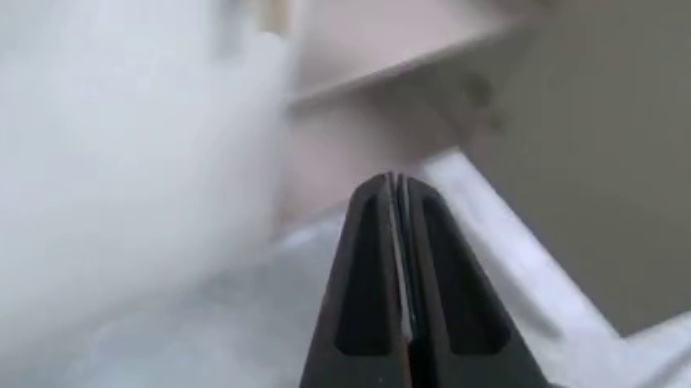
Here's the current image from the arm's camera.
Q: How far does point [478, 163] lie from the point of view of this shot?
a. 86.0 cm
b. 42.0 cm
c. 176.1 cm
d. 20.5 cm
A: a. 86.0 cm
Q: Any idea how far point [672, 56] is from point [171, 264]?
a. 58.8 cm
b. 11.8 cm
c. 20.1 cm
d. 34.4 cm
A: a. 58.8 cm
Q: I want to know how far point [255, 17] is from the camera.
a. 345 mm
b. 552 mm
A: a. 345 mm
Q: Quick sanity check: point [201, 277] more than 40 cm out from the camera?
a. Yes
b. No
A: a. Yes
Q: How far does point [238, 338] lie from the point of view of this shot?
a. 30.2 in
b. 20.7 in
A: a. 30.2 in
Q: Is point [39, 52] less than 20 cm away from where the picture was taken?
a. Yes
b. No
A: b. No
